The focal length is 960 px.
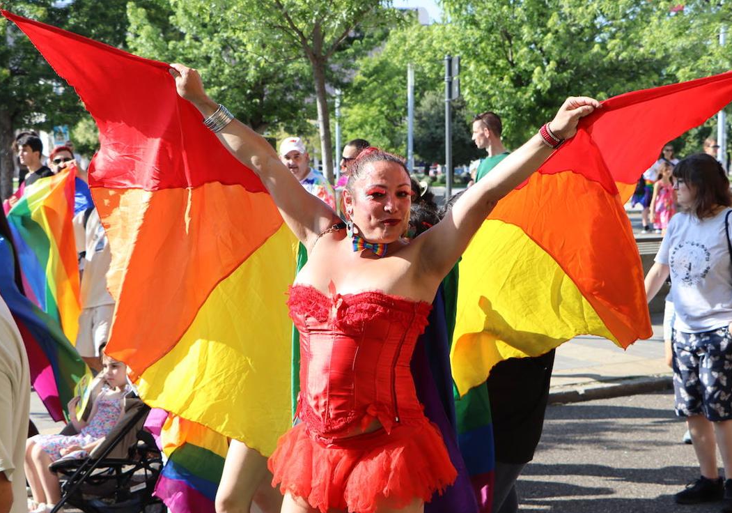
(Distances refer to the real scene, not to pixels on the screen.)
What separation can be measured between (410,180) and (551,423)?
4822 millimetres

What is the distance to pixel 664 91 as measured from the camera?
12.0ft

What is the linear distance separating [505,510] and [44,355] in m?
3.11

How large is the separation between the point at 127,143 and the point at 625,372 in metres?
6.49

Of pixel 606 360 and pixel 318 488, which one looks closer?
pixel 318 488

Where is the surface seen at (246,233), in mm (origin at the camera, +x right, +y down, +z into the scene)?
(-525, -102, 4192)

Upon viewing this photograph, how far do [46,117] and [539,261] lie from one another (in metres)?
27.8

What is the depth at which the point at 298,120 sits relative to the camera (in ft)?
94.0

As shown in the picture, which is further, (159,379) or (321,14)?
(321,14)

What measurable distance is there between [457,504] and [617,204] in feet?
4.81

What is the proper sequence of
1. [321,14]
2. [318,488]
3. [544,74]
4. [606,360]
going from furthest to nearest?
[544,74]
[321,14]
[606,360]
[318,488]

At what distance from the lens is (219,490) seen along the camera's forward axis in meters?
3.88

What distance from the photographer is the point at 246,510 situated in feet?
12.7

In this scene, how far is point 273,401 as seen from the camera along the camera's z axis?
3989 mm

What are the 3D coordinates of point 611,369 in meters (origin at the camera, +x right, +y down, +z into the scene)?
(2.40, 1.10, 9.37)

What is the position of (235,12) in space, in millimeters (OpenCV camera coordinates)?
(-1952, -3628, 14262)

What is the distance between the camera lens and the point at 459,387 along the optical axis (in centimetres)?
399

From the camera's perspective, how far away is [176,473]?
14.0ft

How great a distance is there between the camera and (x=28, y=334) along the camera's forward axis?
5.78m

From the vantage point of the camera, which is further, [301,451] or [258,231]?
[258,231]

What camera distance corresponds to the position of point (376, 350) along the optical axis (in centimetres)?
302

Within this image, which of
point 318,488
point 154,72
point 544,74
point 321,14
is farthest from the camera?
point 544,74

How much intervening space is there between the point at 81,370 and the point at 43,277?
229 centimetres
